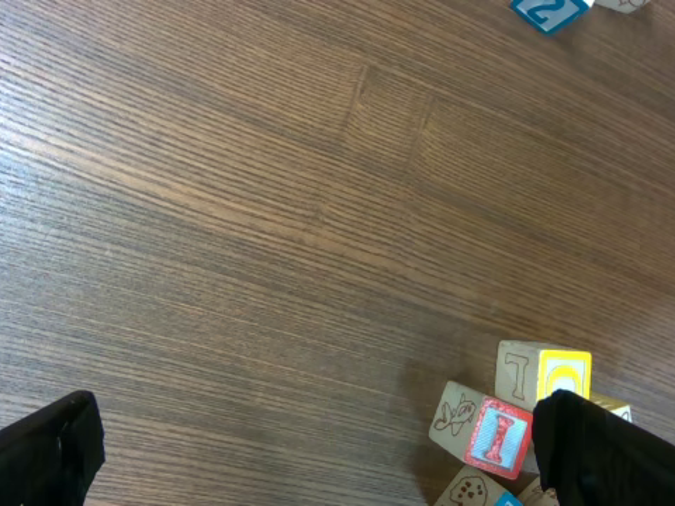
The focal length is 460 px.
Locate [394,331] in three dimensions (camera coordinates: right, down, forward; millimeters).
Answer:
(27, 37, 220)

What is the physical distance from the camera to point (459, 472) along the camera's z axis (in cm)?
22.6

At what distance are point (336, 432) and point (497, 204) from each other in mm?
140

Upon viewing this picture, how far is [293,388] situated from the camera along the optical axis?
204mm

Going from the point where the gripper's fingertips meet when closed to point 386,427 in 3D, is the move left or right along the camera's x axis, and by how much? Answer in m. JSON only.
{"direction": "right", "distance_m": 0.026}

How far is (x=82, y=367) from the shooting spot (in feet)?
0.588

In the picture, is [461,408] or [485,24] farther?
[485,24]

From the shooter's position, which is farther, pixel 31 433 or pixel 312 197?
pixel 312 197

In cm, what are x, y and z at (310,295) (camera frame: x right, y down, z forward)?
(-1.3, 2.0, 20.8)

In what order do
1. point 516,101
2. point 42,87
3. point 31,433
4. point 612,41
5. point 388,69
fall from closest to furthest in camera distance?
point 31,433
point 42,87
point 388,69
point 516,101
point 612,41

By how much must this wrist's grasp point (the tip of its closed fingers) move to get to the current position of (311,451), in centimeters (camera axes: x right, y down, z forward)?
(-0.8, 5.6, 11.0)

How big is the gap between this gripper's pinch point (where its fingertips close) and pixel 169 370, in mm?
116

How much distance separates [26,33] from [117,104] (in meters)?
0.044

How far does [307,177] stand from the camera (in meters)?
0.211

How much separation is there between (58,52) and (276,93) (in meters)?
0.091

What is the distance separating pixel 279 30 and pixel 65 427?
0.620 ft

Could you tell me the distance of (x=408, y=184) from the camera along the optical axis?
0.226 meters

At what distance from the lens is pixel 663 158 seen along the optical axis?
0.277 metres

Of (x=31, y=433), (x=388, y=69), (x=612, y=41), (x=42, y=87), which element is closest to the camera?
(x=31, y=433)

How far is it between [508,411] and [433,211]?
0.098 metres

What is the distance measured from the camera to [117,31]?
0.190m

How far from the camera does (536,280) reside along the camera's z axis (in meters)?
0.245

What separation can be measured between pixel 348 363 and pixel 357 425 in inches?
1.15

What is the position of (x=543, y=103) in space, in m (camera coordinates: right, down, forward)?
(0.113, -0.082, 0.253)

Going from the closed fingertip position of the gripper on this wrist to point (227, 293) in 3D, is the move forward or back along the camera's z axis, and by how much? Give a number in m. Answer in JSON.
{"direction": "forward", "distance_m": 0.102}

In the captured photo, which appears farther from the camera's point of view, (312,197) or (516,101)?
(516,101)

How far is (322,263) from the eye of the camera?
211 mm
